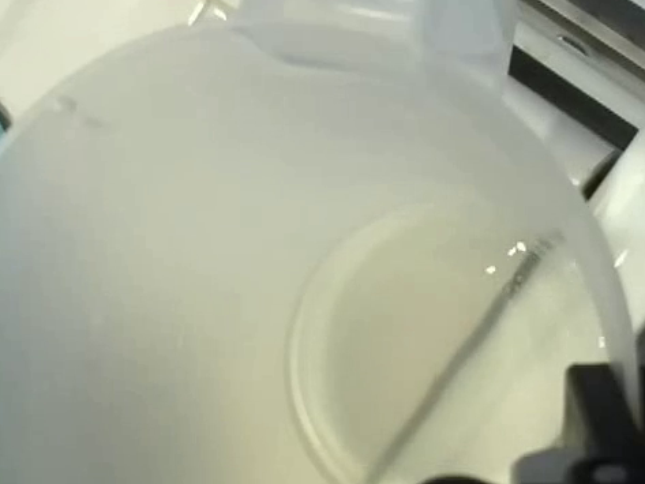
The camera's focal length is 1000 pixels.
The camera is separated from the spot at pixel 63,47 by 0.452 m.
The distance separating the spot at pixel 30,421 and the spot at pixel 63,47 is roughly 0.276 m.
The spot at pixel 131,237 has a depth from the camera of 0.212 m.
